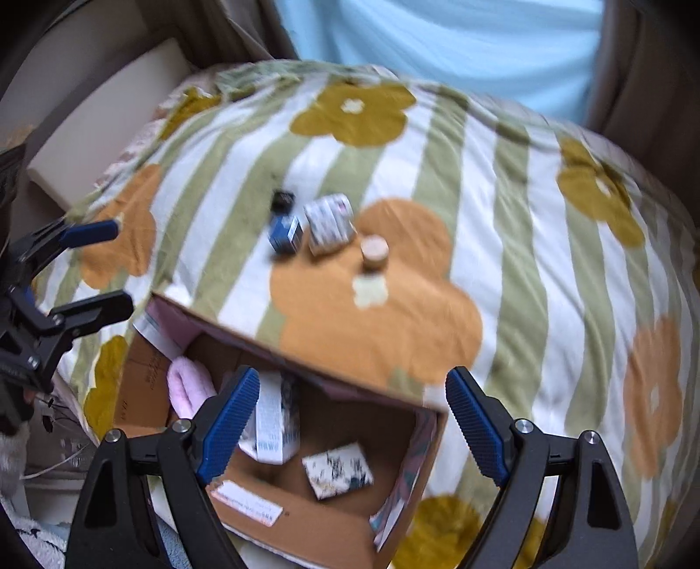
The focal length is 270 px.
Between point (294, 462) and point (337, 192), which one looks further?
point (337, 192)

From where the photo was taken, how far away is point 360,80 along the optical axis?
47.8 cm

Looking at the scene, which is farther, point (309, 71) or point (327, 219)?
point (309, 71)

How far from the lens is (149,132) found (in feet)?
1.56

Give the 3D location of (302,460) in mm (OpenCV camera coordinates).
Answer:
(-48, 162, 232)

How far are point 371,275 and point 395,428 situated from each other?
0.584 feet

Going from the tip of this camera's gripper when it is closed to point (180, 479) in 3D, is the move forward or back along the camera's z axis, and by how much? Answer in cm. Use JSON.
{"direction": "back", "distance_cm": 8.0}

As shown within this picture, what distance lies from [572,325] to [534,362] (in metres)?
0.08

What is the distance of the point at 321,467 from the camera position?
22.8 cm

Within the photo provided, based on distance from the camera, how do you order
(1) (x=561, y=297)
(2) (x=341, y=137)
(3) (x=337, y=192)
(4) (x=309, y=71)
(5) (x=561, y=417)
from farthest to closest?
(4) (x=309, y=71) > (2) (x=341, y=137) > (3) (x=337, y=192) > (1) (x=561, y=297) > (5) (x=561, y=417)

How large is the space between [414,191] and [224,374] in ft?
1.15

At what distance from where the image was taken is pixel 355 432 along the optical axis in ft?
0.83

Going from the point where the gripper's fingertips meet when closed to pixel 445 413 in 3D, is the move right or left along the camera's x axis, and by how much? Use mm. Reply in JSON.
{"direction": "right", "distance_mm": 66}

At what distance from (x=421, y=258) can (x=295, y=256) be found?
0.17m

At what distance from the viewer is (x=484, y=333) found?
0.27 m

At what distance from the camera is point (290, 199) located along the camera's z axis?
0.36m

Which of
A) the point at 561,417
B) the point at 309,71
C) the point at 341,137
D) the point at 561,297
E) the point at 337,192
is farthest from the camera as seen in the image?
the point at 309,71

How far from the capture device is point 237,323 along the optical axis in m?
0.32

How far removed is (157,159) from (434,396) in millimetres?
653

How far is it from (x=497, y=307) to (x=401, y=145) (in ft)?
1.02

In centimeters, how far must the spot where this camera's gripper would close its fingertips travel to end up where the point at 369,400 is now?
14.1

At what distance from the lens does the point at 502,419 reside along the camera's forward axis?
7.4 centimetres

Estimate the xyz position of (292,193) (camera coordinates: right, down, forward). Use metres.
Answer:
(-0.086, -0.154, 0.366)

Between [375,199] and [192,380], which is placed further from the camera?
[375,199]

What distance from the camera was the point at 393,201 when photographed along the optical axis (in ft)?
1.16

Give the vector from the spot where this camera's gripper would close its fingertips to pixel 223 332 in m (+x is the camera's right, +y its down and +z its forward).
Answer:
(-0.120, -0.005, 0.100)

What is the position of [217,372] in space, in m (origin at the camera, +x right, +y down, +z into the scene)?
(-0.163, 0.090, 0.292)
